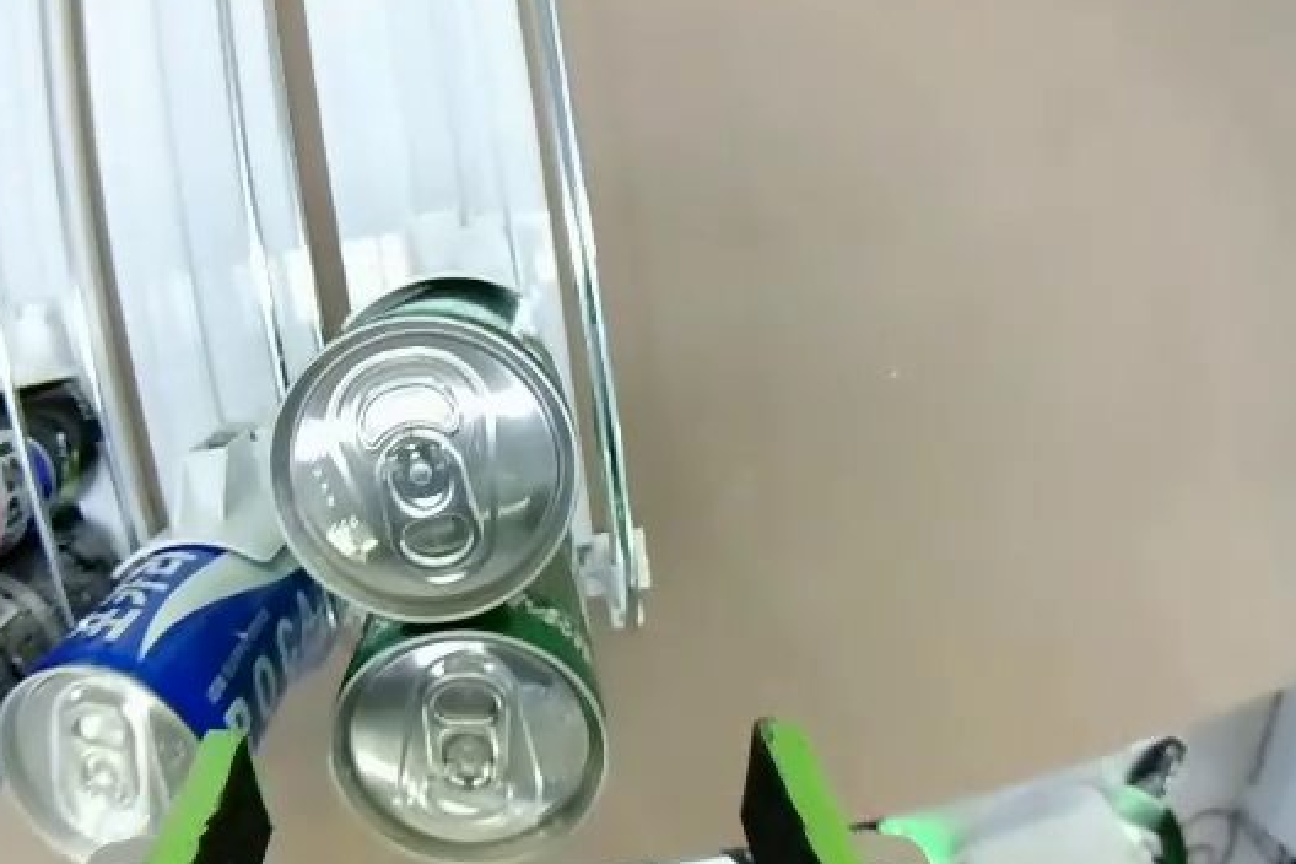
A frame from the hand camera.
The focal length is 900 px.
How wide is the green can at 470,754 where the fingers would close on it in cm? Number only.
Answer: 5.1
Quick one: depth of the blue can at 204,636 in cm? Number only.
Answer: 18.3
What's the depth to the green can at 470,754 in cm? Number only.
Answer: 15.6
